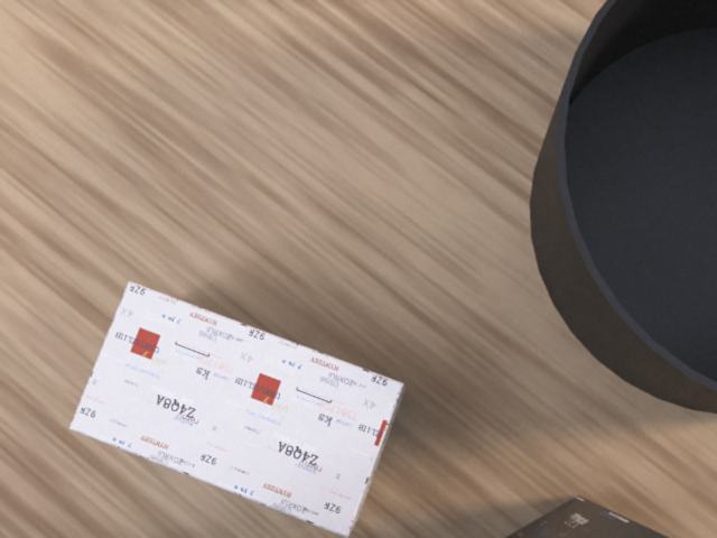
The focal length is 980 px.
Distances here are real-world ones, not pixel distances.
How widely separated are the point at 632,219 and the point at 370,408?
17.0 centimetres

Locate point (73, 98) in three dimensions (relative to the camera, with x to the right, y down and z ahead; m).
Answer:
(-0.147, -0.088, 0.507)

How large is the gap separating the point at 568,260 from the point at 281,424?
0.437 ft

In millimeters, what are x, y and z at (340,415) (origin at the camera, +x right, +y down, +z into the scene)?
(-7, 59, 399)

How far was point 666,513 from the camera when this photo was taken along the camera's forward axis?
459 millimetres

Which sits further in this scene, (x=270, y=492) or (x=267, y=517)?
(x=267, y=517)

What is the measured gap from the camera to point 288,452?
0.398 meters

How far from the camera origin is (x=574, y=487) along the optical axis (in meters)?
0.463

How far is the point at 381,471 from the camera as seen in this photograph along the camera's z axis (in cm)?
46.9

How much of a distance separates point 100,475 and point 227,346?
121mm

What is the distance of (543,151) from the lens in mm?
431

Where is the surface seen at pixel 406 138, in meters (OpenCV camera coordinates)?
(0.024, -0.065, 0.493)

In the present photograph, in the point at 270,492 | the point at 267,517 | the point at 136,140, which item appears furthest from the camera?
the point at 136,140

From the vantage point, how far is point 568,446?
0.466m

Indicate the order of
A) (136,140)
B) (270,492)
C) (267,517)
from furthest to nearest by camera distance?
(136,140), (267,517), (270,492)

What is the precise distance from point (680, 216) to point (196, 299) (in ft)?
0.786

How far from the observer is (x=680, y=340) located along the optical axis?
0.467 meters

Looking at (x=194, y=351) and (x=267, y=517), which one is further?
(x=267, y=517)

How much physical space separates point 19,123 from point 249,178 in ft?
0.405

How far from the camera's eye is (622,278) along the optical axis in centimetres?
47.3

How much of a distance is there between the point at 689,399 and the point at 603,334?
45 mm

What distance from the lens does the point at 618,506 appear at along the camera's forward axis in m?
0.461
